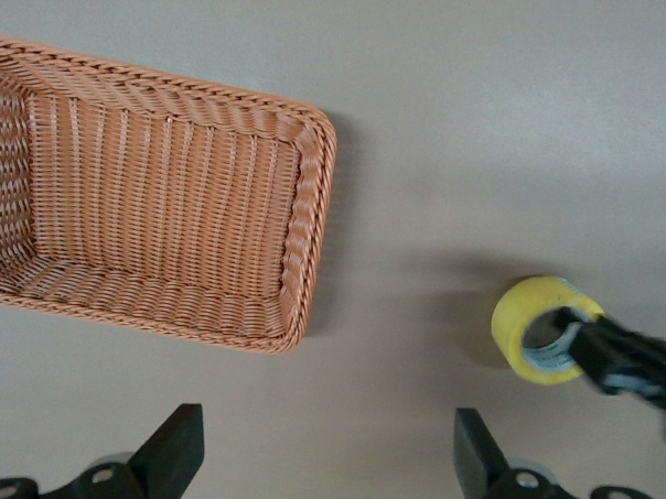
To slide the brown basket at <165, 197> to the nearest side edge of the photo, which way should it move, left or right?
Left
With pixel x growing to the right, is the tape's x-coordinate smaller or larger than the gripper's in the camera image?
Larger
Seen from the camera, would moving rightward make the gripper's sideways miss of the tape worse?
No
